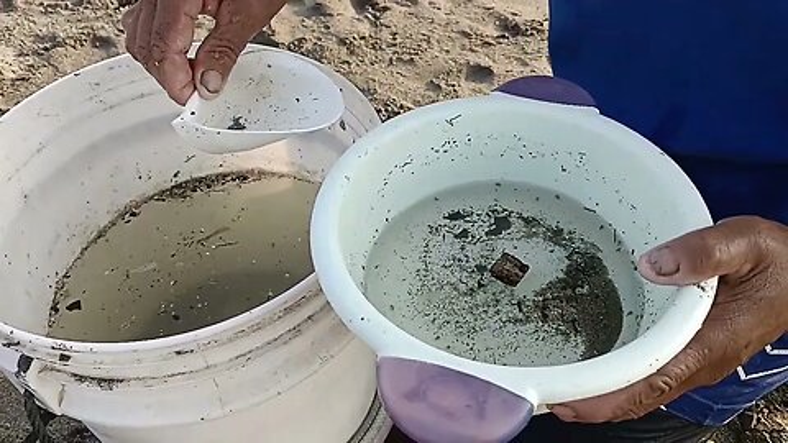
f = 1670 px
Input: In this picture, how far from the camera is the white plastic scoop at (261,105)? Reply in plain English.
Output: About 44.1 inches from the camera.
